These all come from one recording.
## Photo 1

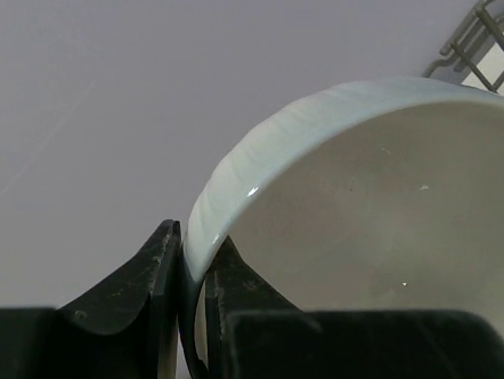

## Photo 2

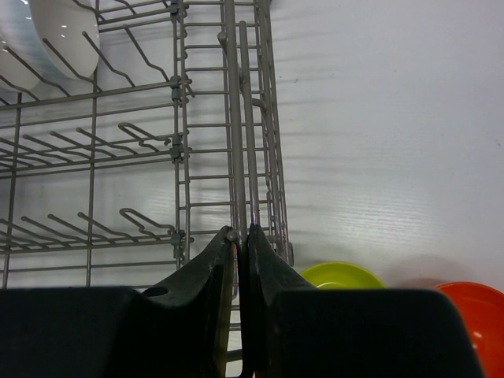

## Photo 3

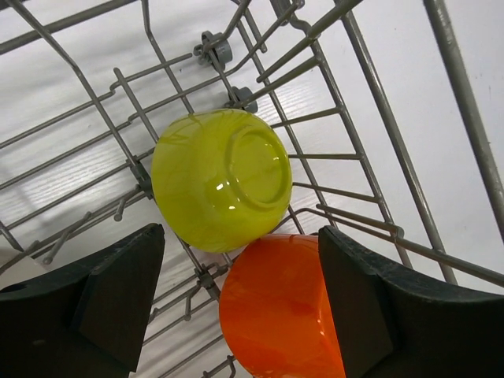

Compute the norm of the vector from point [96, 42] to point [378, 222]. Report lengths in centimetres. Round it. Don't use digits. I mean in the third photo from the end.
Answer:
Twenty-seven centimetres
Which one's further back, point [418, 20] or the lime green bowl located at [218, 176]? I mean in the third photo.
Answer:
Point [418, 20]
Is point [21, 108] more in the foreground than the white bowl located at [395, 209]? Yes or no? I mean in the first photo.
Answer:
No
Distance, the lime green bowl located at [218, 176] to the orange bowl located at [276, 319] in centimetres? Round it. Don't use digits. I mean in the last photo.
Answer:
Ten centimetres
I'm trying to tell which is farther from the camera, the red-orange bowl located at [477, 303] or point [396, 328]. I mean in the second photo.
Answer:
The red-orange bowl located at [477, 303]
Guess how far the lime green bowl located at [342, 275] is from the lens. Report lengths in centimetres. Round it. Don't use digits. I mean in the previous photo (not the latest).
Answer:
Thirty-two centimetres
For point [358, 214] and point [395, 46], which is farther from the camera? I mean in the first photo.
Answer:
Point [395, 46]
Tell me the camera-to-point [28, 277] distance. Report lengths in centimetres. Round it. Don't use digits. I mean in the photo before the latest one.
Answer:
Thirty-eight centimetres
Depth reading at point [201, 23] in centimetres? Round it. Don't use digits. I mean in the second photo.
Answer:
Thirty-eight centimetres
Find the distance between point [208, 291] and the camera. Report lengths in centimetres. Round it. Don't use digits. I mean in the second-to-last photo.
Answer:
Seven centimetres
